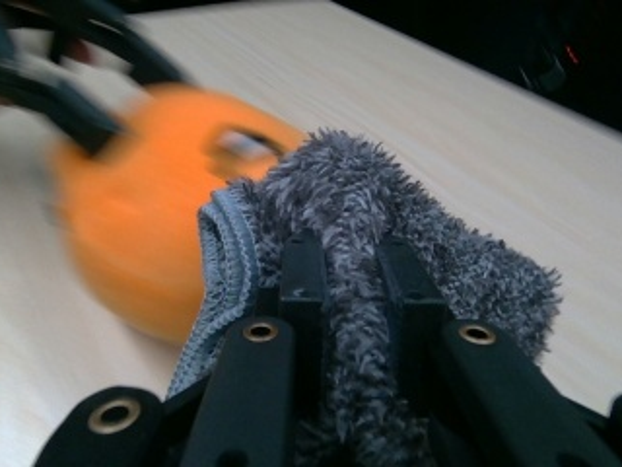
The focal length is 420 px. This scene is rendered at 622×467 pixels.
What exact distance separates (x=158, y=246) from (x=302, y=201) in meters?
0.076

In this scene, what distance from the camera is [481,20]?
5.066ft

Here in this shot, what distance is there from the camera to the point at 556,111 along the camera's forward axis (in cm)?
45.4

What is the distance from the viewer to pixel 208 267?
0.106m

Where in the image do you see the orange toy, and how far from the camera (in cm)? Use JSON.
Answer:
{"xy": [142, 216], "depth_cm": 15.7}

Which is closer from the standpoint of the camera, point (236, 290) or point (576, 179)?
point (236, 290)

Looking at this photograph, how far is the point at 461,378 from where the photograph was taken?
0.060m

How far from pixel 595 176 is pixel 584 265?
0.414 ft

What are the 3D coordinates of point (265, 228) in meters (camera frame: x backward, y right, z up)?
(-0.100, -0.011, 0.001)

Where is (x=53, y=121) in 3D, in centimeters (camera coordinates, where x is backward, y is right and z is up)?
(-17.4, -10.8, 4.7)

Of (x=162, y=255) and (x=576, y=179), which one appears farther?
(x=576, y=179)

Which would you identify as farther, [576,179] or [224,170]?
[576,179]

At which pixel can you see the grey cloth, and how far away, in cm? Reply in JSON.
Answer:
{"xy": [356, 234], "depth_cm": 9.6}

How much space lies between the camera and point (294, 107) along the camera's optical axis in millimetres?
396

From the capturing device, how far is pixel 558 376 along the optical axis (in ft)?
0.714

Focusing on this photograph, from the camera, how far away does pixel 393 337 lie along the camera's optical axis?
0.078m

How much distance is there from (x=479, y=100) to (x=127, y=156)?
39.8 cm

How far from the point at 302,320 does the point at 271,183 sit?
0.149ft

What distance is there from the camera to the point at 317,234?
0.096 meters
